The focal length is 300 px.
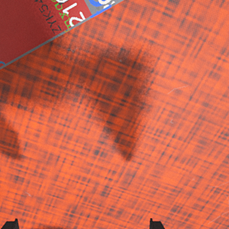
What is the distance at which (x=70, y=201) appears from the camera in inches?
7.14

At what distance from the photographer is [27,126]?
157 millimetres

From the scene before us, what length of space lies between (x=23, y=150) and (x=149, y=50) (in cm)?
8.6

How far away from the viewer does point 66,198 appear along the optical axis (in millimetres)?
180

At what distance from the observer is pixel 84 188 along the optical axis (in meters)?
0.18

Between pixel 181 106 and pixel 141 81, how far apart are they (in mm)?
25

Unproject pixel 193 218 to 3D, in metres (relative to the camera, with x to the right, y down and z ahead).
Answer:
(0.049, 0.064, 0.188)

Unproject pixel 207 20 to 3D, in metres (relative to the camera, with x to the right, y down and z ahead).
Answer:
(0.041, -0.041, 0.134)

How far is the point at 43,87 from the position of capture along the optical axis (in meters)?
0.15

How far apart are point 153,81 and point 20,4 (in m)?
0.07

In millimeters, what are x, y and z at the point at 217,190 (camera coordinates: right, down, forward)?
(60, 44, 178)

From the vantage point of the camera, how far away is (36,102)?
151 millimetres

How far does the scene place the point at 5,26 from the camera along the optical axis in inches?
4.53

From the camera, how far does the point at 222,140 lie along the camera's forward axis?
16.2 cm

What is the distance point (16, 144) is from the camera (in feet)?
0.53
